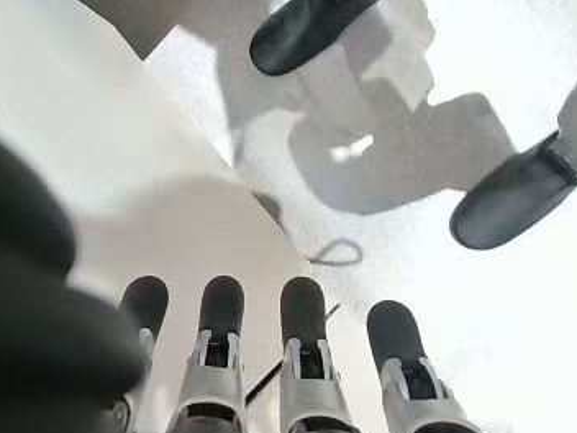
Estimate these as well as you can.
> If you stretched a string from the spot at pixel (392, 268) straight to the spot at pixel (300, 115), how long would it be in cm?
21.3
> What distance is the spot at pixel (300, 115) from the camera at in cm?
62.1
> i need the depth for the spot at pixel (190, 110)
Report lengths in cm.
65.2
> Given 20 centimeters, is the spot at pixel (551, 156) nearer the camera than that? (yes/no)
no
